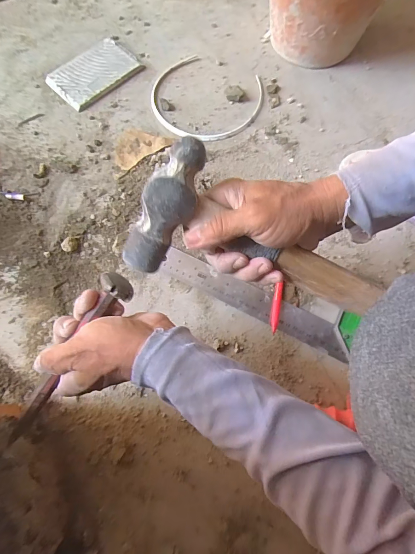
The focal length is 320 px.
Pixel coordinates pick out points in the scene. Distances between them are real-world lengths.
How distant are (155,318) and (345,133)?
482 millimetres

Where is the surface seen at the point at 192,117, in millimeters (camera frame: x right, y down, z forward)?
(-26, -274, 550)

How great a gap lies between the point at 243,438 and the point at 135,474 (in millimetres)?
234

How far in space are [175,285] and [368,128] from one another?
430mm

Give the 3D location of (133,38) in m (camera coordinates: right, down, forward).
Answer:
(-0.140, -0.449, 0.602)

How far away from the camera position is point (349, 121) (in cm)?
55.6

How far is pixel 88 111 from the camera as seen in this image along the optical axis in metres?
0.549

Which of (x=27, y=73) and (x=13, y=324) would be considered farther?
(x=27, y=73)

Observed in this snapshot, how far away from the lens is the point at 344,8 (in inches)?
18.72

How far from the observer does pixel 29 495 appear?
0.312m

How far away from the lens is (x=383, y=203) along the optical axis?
25.7 cm

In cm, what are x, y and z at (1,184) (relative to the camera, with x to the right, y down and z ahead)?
(-32.3, -14.5, 50.1)

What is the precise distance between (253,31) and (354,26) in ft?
0.648

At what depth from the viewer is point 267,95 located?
568mm

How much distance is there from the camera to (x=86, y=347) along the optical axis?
244 mm

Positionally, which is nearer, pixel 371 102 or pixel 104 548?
pixel 104 548

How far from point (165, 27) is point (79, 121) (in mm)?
268

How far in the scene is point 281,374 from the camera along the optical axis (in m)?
0.419

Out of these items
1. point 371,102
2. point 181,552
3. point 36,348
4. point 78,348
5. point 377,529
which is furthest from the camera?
point 371,102

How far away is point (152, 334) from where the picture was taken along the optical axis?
24.6 centimetres

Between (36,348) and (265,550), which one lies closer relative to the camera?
(265,550)

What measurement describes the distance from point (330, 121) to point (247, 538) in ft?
2.032

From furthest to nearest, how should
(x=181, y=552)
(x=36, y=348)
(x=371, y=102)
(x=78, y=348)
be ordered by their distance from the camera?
(x=371, y=102), (x=36, y=348), (x=181, y=552), (x=78, y=348)
